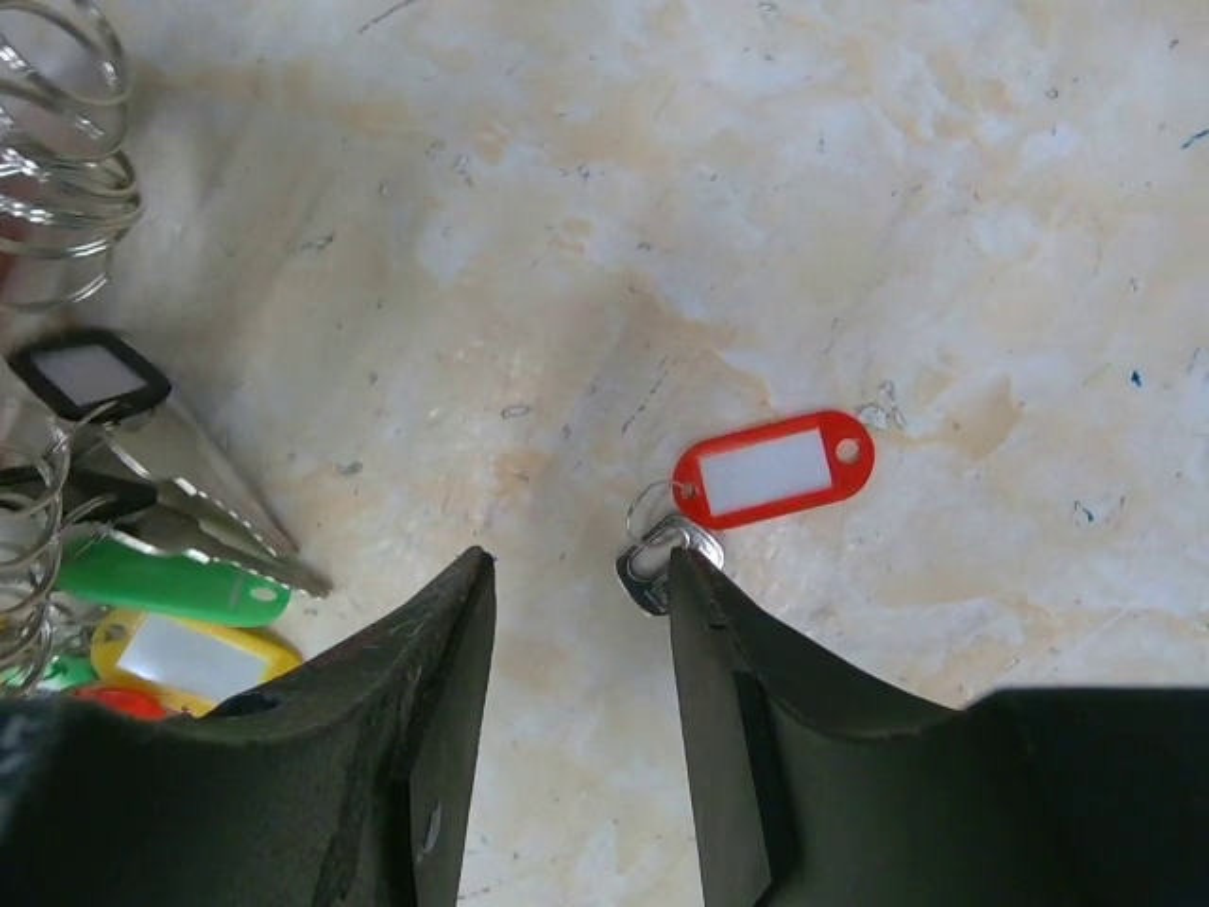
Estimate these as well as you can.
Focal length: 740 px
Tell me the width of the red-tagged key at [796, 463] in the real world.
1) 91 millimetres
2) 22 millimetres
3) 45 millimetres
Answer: 2)
